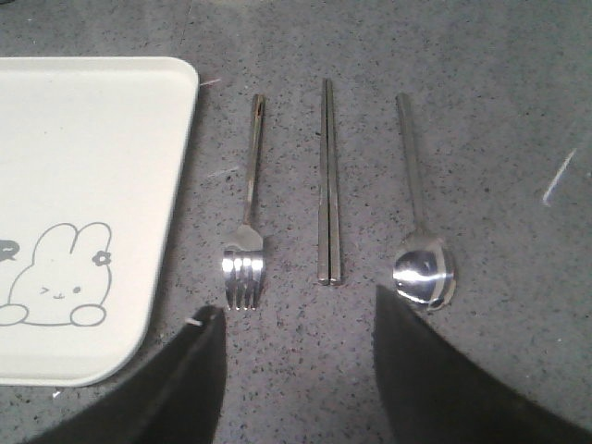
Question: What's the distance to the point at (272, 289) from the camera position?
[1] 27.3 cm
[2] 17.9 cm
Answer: 1

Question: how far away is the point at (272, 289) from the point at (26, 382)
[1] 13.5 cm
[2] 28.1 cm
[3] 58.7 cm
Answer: 1

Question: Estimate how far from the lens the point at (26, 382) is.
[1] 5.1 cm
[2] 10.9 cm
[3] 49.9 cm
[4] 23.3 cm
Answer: 4

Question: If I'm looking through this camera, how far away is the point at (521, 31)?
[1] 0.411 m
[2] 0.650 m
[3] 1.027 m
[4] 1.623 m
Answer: 1

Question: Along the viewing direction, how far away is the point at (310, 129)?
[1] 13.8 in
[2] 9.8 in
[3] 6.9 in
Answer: 1

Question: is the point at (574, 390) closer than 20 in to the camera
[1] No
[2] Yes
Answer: 2

